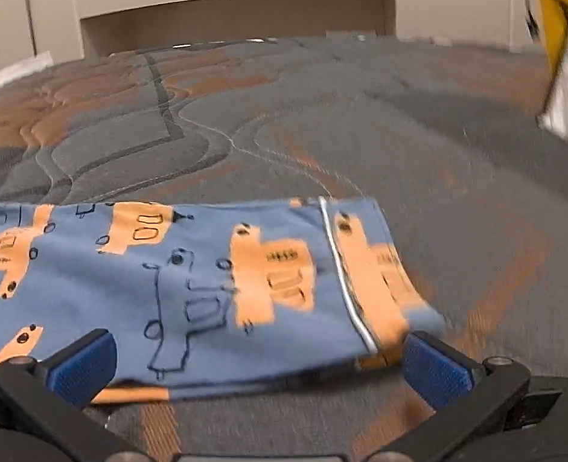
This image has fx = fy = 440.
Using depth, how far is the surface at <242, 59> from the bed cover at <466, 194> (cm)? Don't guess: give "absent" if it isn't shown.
Roughly 78.8 cm.
